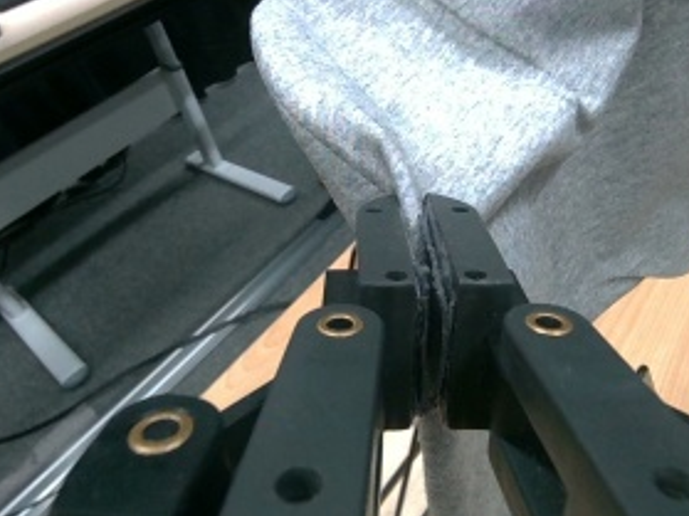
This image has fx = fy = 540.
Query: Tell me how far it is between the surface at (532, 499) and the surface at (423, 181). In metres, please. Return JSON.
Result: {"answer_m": 0.075}
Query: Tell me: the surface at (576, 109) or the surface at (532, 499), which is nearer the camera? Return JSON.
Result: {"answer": "surface at (532, 499)"}
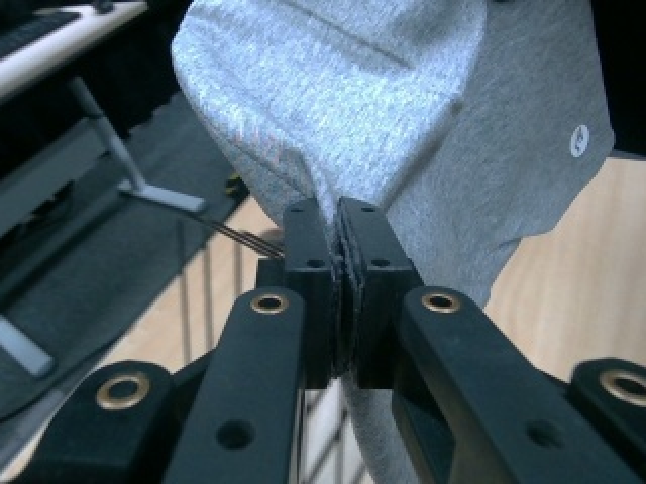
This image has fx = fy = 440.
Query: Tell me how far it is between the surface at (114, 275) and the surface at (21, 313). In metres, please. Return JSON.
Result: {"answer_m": 0.351}
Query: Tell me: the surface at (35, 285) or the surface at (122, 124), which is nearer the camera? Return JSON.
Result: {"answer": "surface at (35, 285)"}
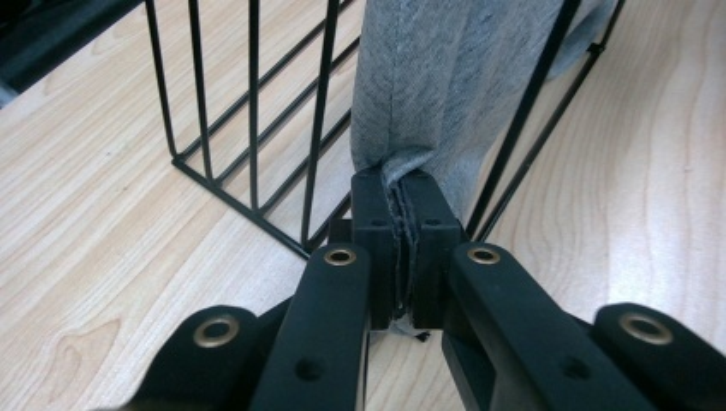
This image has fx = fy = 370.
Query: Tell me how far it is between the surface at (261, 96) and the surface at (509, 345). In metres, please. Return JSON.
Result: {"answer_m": 0.209}
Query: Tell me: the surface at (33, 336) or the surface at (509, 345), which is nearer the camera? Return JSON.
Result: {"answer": "surface at (509, 345)"}
